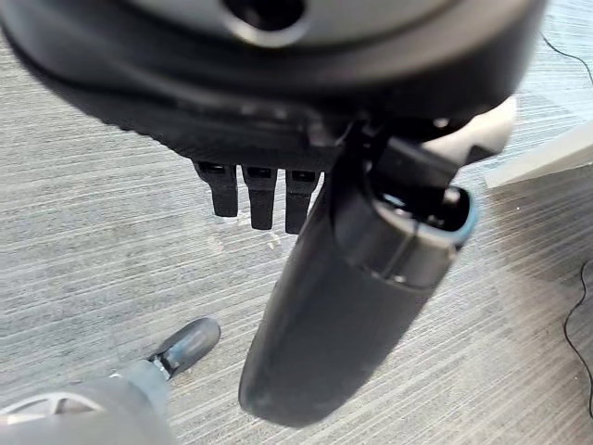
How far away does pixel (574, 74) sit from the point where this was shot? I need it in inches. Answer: approximately 48.4 inches
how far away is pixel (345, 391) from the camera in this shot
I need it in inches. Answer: approximately 2.8 inches
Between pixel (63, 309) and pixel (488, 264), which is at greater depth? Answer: pixel (488, 264)
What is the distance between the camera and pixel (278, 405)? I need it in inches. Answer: approximately 3.0 inches
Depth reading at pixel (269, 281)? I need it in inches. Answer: approximately 25.8 inches
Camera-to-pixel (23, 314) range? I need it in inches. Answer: approximately 20.7 inches
